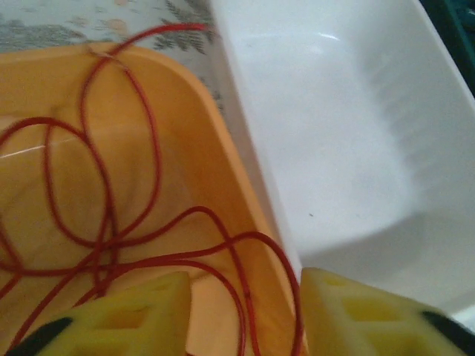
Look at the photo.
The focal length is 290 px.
Where does the orange bin @ (200, 170) sit laterally compared with the fingertips? Report lengths in m. A rough figure will do.
Answer: left: 0.03
How far does the white bin @ (349, 148) sit from the gripper fingertips? Report lengths in m. A rough figure will do.
Answer: 0.17
how far till the fingertips are even with the orange bin @ (200, 170)
Report lengths in m. A rough figure will do.
Answer: 0.09
